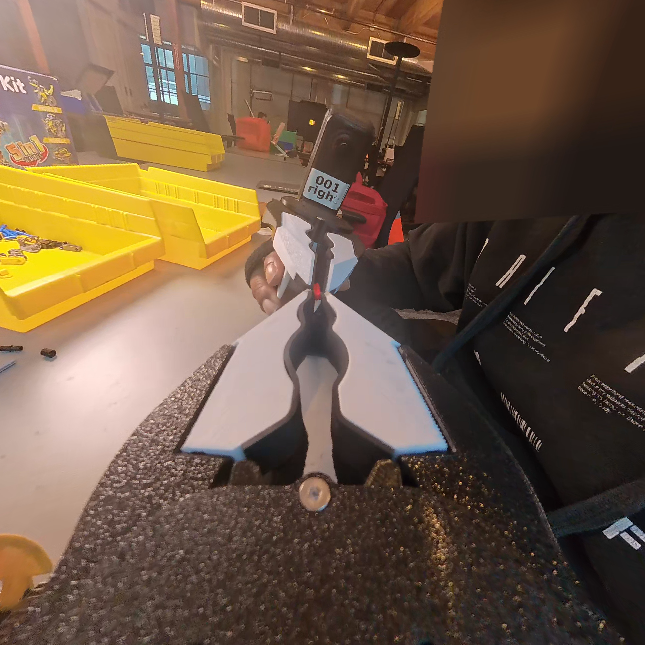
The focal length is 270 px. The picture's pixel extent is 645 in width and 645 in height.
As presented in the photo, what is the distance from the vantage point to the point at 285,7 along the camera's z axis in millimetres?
4427

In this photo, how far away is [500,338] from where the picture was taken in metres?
0.244

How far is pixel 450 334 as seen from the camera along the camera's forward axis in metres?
0.537

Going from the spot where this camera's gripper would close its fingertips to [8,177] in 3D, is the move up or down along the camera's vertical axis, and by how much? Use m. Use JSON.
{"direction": "up", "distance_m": 0.201}

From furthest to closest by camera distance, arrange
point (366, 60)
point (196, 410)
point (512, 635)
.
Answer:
point (366, 60) > point (196, 410) > point (512, 635)

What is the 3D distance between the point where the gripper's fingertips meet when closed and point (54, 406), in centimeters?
24.1

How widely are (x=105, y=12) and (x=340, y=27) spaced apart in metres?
3.490

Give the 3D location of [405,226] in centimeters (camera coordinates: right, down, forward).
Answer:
(117.9, -135.9, 382.1)

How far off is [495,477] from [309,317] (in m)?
0.084

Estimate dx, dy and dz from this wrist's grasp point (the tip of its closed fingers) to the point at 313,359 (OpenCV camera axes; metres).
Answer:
(-0.010, 0.058, 0.164)

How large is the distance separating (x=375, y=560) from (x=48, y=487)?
0.236 metres

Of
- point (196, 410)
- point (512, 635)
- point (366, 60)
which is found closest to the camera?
point (512, 635)

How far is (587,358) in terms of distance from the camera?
17.7 centimetres

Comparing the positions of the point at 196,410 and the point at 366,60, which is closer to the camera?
the point at 196,410

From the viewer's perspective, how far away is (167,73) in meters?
4.184

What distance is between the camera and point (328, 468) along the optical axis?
0.214 m

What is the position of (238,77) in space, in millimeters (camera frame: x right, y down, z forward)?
(-1470, -4282, 4728)

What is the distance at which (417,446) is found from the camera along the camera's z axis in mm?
65

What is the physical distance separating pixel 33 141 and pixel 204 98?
18.212 ft

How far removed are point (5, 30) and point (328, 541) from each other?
0.823 meters

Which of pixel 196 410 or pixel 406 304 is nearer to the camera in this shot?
pixel 196 410

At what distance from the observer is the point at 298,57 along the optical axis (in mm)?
4806

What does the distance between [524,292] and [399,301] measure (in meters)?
0.229

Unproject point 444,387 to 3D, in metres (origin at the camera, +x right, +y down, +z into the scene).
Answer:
(0.036, 0.019, 0.080)

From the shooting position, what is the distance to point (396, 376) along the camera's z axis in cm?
8.4

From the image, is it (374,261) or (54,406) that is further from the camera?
(374,261)

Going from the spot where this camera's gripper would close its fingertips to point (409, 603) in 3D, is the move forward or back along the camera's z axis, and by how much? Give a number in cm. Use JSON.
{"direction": "back", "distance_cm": 11.3}
